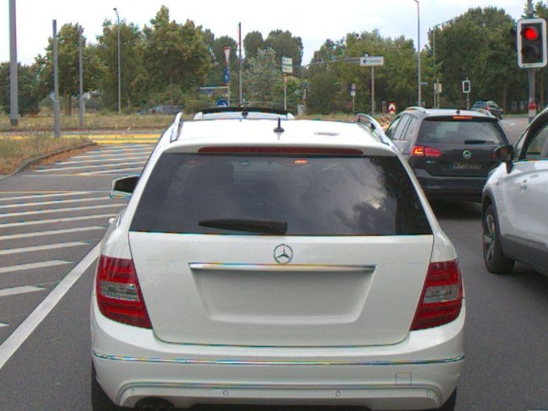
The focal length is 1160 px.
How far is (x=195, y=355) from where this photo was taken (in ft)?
15.6

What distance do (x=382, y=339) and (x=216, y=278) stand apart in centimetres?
73

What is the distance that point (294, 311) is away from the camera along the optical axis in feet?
15.8

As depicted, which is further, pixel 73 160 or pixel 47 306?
pixel 73 160

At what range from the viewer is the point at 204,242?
4.87 m

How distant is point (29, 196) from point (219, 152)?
13.9 meters

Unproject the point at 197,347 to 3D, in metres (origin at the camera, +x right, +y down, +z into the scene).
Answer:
(-0.31, 0.55, 4.83)

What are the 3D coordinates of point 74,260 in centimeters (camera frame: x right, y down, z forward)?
(-194, 50, 1136)

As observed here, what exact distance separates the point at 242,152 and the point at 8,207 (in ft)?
40.8

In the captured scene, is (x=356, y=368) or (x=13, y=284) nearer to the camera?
(x=356, y=368)

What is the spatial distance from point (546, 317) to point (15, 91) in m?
44.1

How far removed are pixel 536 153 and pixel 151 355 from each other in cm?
667

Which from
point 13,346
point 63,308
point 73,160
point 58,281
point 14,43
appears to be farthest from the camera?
point 14,43

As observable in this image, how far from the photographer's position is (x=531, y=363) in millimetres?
7201

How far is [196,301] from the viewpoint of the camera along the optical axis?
4833mm

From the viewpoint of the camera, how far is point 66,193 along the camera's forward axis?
19.4 metres

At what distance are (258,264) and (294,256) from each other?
0.50 ft

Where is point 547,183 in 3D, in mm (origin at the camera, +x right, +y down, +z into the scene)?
(2155, -169, 9180)

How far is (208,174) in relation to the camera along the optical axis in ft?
16.5

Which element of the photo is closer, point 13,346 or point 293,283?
point 293,283

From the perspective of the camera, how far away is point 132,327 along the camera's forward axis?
4.89 meters

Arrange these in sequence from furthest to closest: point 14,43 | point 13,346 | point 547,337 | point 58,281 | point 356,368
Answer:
point 14,43 > point 58,281 > point 547,337 > point 13,346 > point 356,368

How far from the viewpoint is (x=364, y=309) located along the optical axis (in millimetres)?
4877
